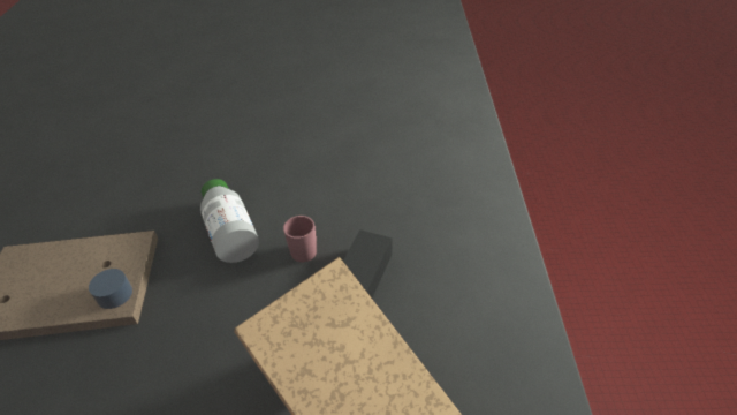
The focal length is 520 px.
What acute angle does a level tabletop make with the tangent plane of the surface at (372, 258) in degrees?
Roughly 0°
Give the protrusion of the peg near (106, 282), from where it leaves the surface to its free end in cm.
Roughly 2.0cm
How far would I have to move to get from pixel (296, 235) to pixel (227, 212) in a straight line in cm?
Roughly 7.6cm
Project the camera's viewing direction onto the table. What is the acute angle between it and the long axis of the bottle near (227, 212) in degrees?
Roughly 24°
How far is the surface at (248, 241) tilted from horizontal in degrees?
Roughly 90°
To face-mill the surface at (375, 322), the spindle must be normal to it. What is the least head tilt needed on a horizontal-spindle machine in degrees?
Roughly 65°
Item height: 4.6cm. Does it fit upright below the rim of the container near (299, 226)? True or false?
False
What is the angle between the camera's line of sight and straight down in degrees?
Roughly 46°
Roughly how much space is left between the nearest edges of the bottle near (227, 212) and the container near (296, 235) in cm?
Roughly 2.9cm
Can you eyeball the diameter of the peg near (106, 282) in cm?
Roughly 3.3cm
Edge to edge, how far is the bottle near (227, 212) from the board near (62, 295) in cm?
Roughly 5.4cm
